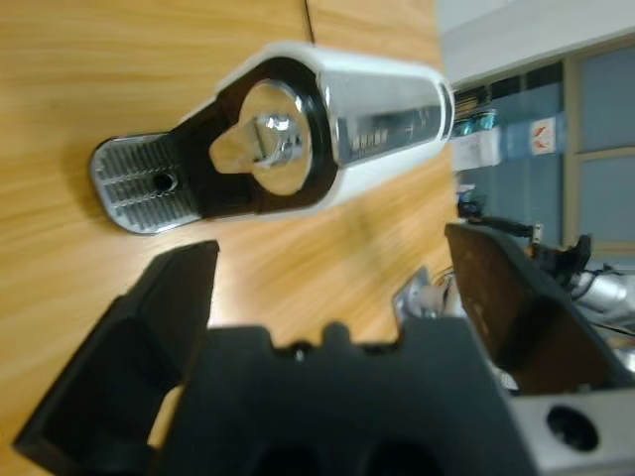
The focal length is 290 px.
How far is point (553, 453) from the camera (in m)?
0.041
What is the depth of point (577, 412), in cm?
4.6
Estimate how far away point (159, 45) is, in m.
0.286
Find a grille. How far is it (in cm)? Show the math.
Pixel: (140, 182)
Edge pixels: (124, 138), (159, 231)
Span in pixels = √((159 - 124)² + (231 - 138)²) = 99 px
Actual span ≈ 8.2 cm
Depth = focal length × actual span / span in pixels = 290 × 8.2 / 99 = 24.0 cm
